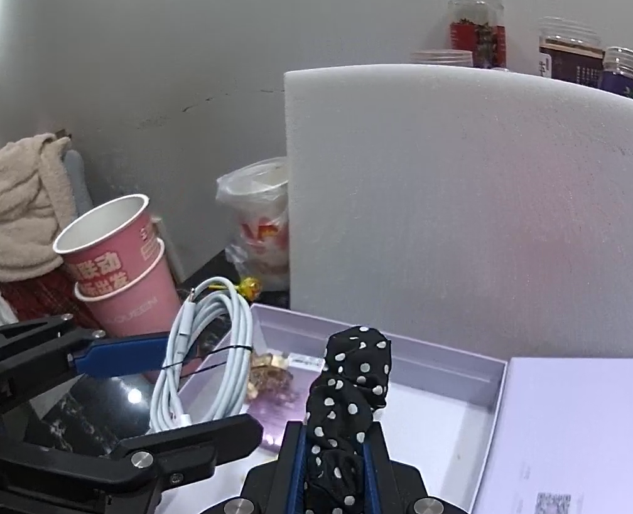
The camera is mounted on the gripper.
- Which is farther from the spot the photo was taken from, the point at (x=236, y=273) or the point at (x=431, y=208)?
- The point at (x=236, y=273).
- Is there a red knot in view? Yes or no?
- No.
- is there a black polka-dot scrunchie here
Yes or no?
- Yes.
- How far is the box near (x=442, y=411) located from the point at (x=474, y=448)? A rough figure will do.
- 0.04 m.
